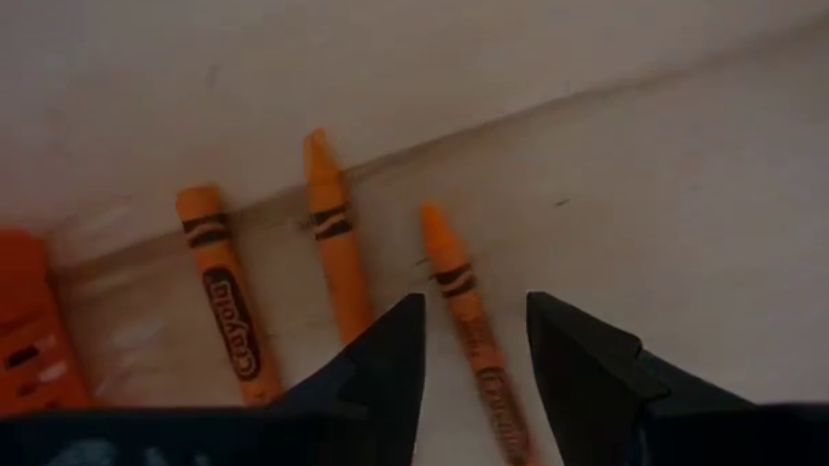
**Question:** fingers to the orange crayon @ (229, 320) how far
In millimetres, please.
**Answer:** 63

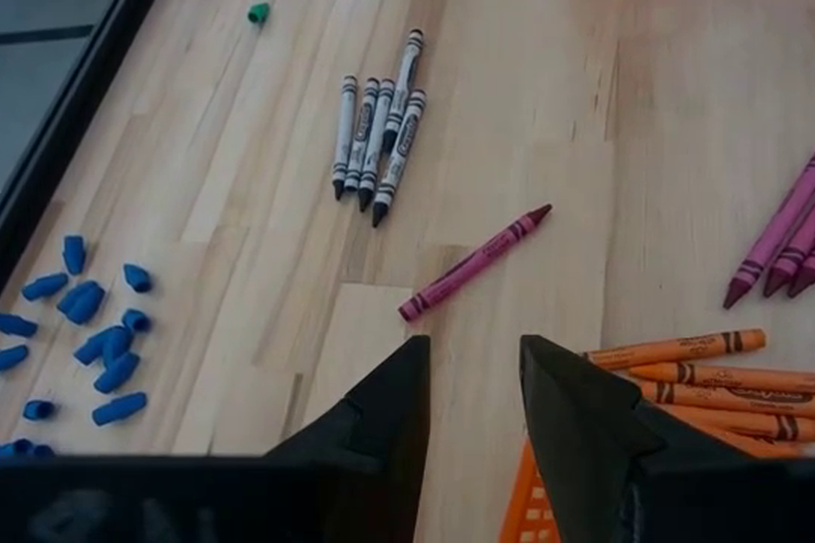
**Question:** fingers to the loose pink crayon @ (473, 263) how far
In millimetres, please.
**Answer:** 134

